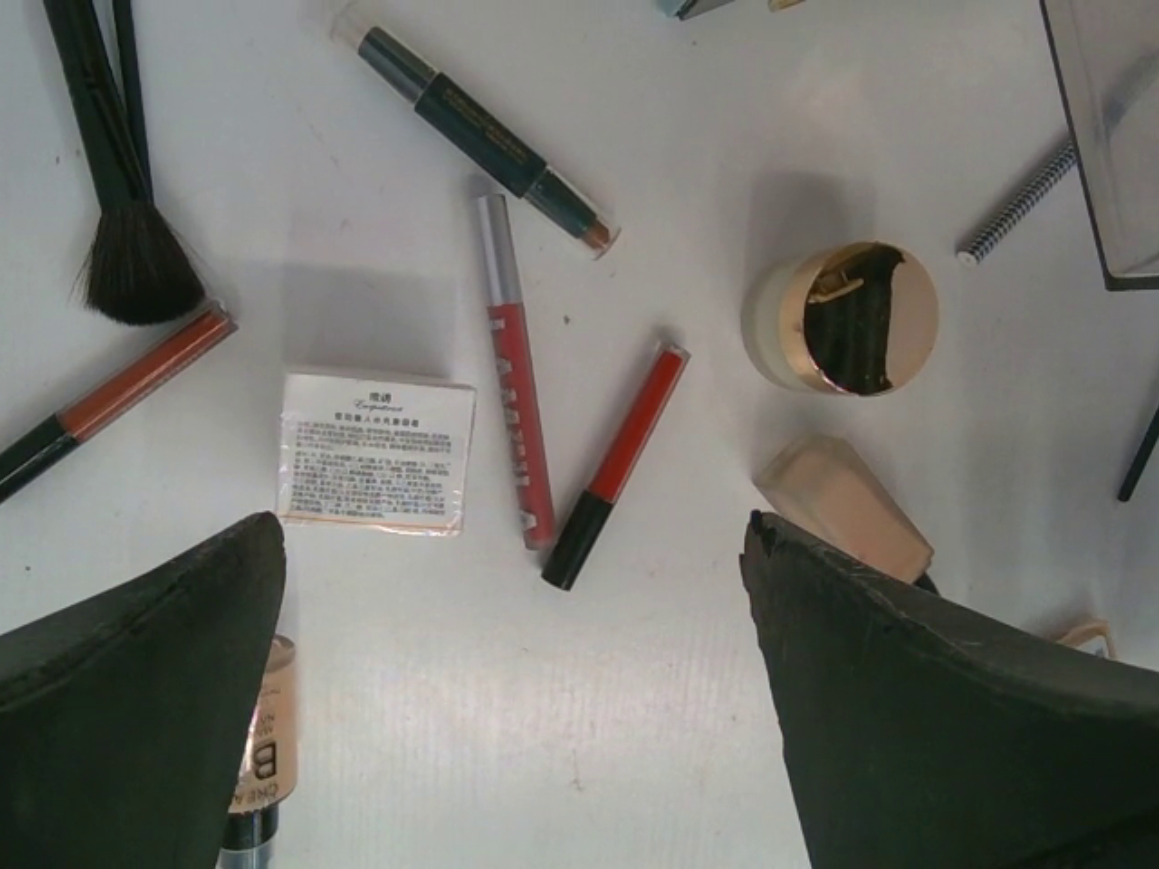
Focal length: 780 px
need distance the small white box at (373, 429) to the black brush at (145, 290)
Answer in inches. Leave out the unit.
3.7
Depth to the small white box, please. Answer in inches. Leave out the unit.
9.3
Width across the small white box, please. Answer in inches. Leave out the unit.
2.2
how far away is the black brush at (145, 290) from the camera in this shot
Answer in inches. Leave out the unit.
10.1
